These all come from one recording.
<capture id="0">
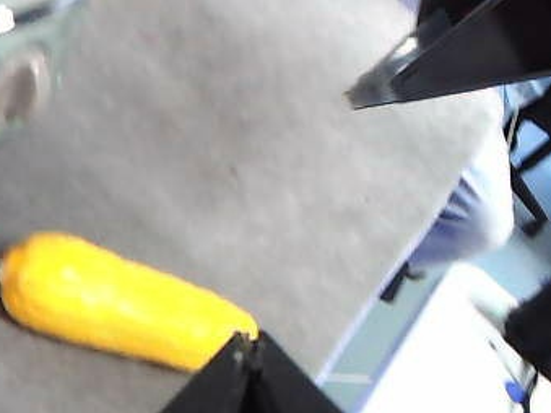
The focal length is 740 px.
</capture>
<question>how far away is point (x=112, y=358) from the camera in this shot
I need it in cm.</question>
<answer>34.7 centimetres</answer>
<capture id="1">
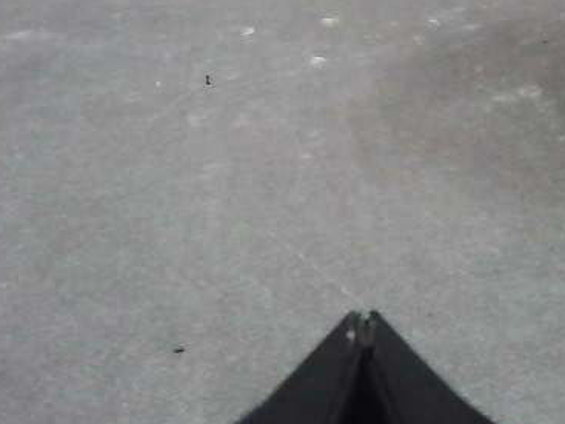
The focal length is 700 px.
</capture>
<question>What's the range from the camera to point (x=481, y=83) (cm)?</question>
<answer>43.0 centimetres</answer>
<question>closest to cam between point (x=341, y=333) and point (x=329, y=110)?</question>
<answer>point (x=341, y=333)</answer>
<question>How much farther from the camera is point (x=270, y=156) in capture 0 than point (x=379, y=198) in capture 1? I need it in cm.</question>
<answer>19.0 centimetres</answer>
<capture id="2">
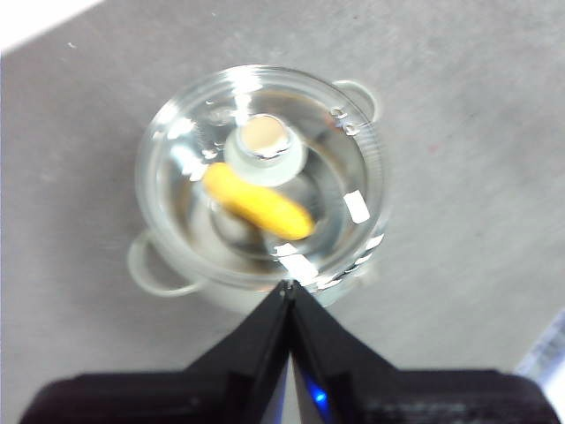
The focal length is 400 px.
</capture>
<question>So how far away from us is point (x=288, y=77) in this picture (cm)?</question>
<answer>41.5 centimetres</answer>
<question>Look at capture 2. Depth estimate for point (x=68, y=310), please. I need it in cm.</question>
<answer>47.0 centimetres</answer>
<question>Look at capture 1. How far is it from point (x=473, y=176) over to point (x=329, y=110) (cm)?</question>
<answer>11.2 centimetres</answer>
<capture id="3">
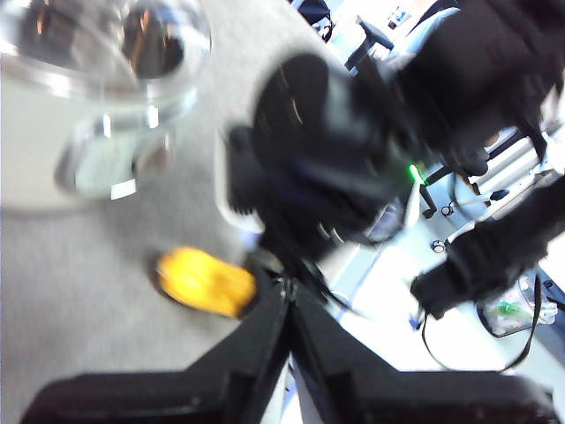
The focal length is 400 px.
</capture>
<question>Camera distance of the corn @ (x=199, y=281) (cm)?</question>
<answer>31.9 centimetres</answer>
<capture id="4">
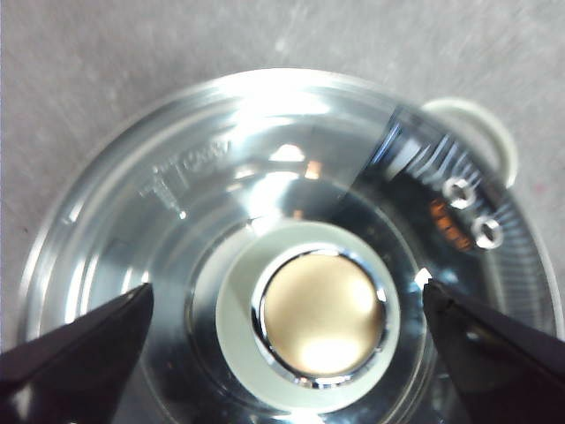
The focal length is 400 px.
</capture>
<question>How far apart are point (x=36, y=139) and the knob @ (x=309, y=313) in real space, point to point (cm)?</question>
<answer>31.8 centimetres</answer>
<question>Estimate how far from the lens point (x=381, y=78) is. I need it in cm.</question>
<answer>37.9 centimetres</answer>
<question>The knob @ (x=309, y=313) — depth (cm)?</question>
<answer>13.0 centimetres</answer>
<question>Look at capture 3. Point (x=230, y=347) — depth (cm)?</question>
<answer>8.7 centimetres</answer>
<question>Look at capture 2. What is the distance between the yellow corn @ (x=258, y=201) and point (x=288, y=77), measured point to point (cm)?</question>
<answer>13.4 centimetres</answer>
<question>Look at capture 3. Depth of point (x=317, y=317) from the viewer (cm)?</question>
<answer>10.2 centimetres</answer>
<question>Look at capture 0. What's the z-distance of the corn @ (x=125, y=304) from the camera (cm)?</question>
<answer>32.6 centimetres</answer>
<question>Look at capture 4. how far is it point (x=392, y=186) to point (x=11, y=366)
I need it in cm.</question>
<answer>19.2 centimetres</answer>
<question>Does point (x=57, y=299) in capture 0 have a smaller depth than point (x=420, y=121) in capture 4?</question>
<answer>no</answer>
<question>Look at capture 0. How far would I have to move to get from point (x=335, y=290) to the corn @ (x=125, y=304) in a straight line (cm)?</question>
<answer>18.3 centimetres</answer>
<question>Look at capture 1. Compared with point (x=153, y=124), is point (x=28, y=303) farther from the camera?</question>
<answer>no</answer>
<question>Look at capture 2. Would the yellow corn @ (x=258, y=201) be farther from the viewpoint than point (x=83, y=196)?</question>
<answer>no</answer>
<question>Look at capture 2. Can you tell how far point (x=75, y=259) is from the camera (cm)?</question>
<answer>49.4 centimetres</answer>
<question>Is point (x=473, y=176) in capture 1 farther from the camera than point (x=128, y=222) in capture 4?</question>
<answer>yes</answer>
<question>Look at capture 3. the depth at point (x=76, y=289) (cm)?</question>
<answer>29.5 centimetres</answer>
